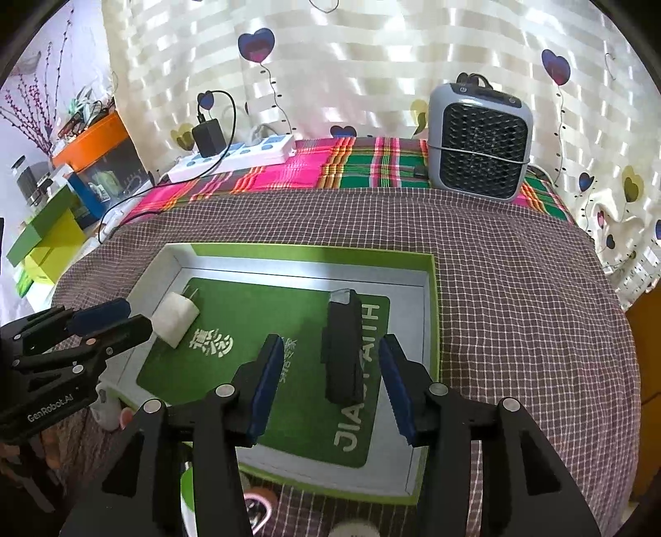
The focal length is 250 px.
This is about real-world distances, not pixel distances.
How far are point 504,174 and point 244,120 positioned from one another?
0.453m

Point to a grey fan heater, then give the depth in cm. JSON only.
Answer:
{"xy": [479, 141], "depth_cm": 19.2}

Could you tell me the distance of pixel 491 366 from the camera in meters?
0.135

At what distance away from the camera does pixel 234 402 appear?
2.82 inches

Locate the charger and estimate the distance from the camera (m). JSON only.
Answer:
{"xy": [176, 318], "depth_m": 0.168}

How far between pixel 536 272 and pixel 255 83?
1.580ft

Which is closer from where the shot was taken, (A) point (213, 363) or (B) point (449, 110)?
(A) point (213, 363)

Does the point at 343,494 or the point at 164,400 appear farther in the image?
the point at 164,400

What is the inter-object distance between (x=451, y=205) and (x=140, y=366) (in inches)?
13.28

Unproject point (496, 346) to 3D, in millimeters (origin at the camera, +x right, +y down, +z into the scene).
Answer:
(116, 48, 143)

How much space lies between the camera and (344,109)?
0.362m

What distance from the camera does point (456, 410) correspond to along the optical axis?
0.064 m

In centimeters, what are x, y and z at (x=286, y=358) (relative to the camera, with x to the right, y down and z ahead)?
(-2.8, 5.3, 15.9)

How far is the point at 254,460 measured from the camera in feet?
0.380

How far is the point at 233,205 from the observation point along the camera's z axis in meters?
0.289

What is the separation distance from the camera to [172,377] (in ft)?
0.509

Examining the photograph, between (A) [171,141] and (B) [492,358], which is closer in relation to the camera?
(B) [492,358]

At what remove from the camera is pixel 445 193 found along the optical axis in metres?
0.246

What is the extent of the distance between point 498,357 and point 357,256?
0.122m
